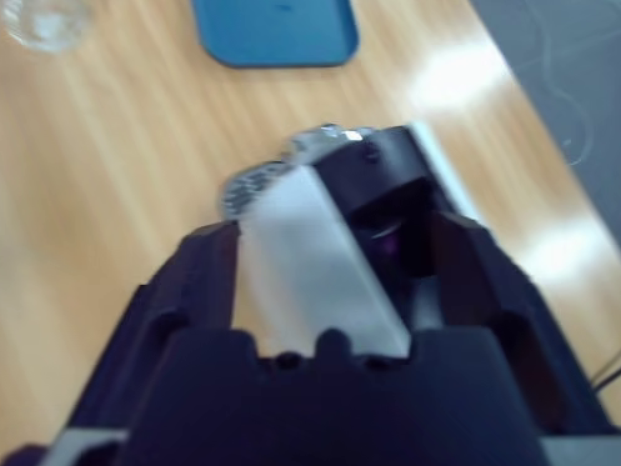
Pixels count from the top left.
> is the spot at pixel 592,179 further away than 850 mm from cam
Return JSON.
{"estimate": true}
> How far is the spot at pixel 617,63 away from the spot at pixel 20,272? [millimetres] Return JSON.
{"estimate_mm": 2380}
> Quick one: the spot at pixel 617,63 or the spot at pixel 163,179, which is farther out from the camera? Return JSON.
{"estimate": "spot at pixel 617,63"}
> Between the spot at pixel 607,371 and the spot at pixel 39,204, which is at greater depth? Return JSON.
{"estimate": "spot at pixel 607,371"}
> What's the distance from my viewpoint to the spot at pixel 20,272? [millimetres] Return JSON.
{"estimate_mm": 303}
